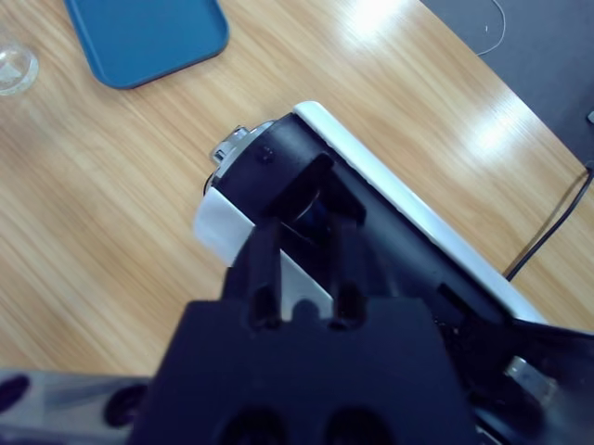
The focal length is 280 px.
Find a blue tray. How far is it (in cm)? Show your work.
Pixel: (148, 38)
Opposite edges: (81, 44), (226, 44)
Span in the image = 226 − 81 = 145 px
Real span ≈ 17.2 cm
Distance from the camera = focal length × real span / span in the image = 280 × 17.2 / 145 = 33.2 cm
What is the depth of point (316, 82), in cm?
35.6
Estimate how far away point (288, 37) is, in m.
0.36
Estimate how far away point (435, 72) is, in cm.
37.6
